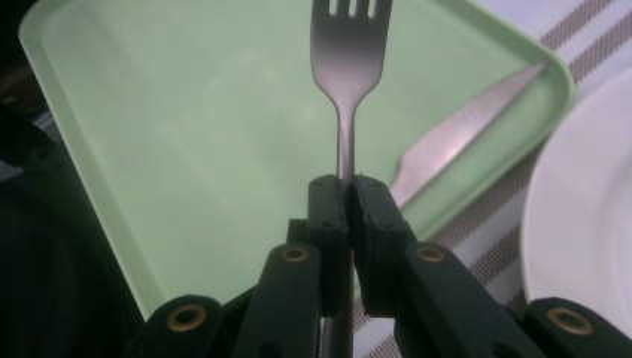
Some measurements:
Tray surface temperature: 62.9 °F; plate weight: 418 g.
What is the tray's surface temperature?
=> The tray's surface temperature is 62.9 °F.
How far away does the point at 389,136 sit from the point where this was shot?
=> 0.197m
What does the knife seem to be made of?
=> It seems to be made of metal.
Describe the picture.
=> A black gripper holds a metal fork over a light green tray with a knife on it, beside a white plate on a striped cloth.
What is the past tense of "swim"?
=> Swam
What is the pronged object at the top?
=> It is a fork.
